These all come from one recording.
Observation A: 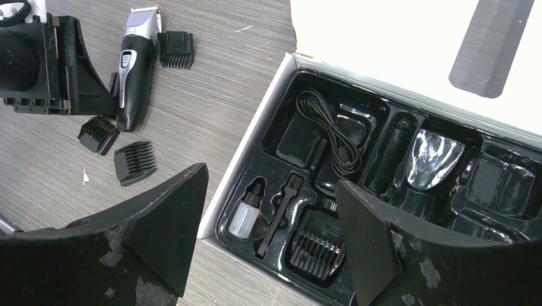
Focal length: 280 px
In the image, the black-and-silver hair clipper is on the left.
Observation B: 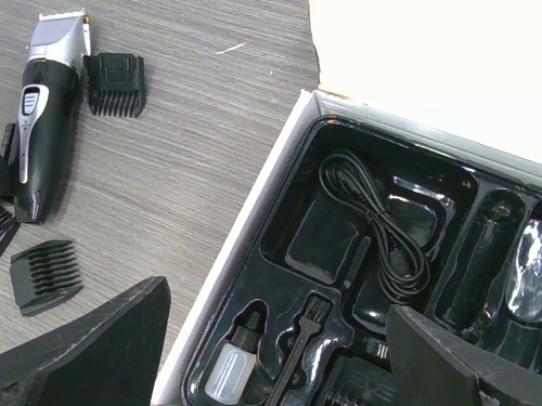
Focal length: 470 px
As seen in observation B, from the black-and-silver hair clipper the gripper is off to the right.
